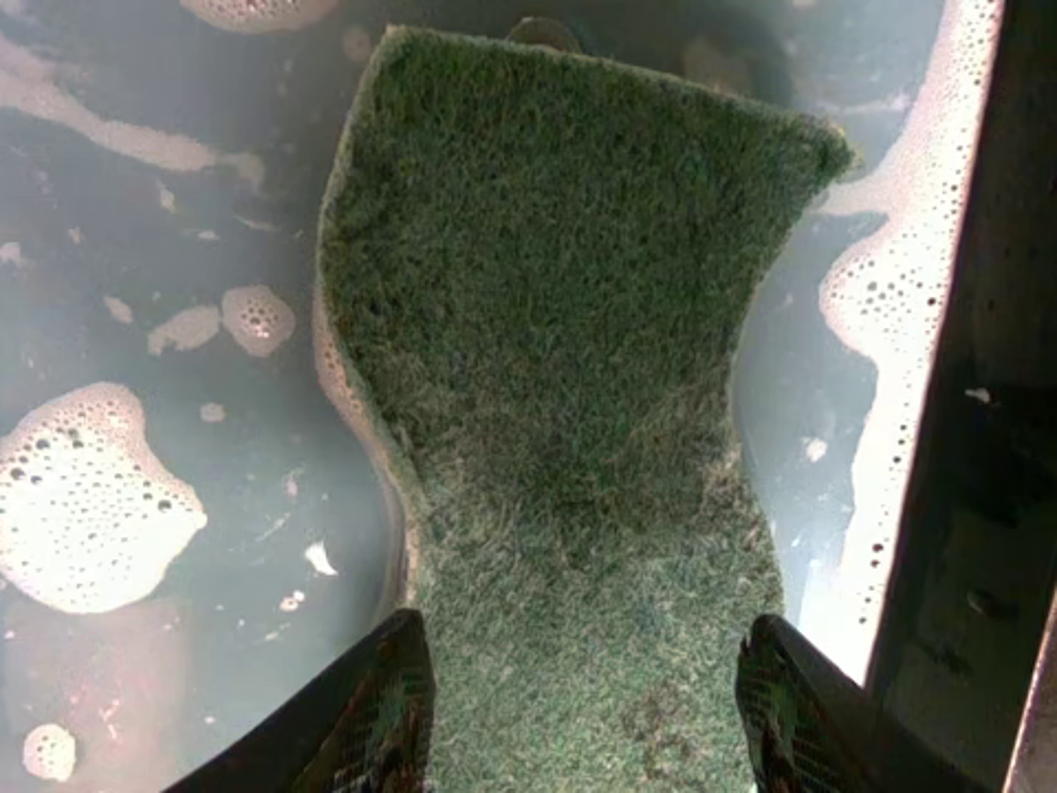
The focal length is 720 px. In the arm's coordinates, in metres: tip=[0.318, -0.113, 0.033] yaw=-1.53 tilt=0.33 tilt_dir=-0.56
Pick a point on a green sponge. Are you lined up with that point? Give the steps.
Green sponge: at (569, 197)
Spot straight below the gripper: (547, 554)
Gap right in the picture ≈ 0.000 m
Gap up in the picture ≈ 0.060 m
Picture right, in the arm's axes = (cos(yaw), sin(yaw)) = (cos(-1.53), sin(-1.53)) = (0.041, -0.999)
Picture up, in the arm's axes = (-sin(yaw), cos(yaw)) = (0.999, 0.041)
Move = gap right × picture right + gap up × picture up = 0.000 × (0.041, -0.999) + 0.060 × (0.999, 0.041) = (0.060, 0.002) m
New position = tip + move = (0.318, -0.113) + (0.060, 0.002) = (0.378, -0.111) m
Length of the move = √(0.060² + 0.002²) = 0.060 m
Lined up (within 0.02 m)? 0.060 ≥ 0.02, so no
